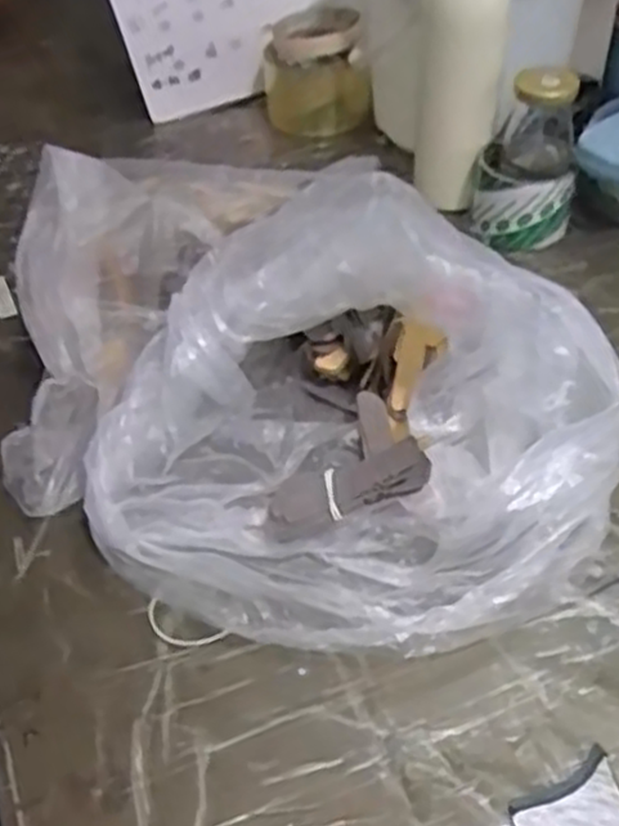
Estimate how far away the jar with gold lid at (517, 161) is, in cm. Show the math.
Edges: (542, 68), (514, 254)
True size ~ 15.1 cm
Size in the image = sqrt((542 - 514)**2 + (254 - 68)**2) = 188 px
Focal length ~ 880 px
Distance = focal length * true size / size in the image = 880 * 15.1 / 188 = 70.7 cm
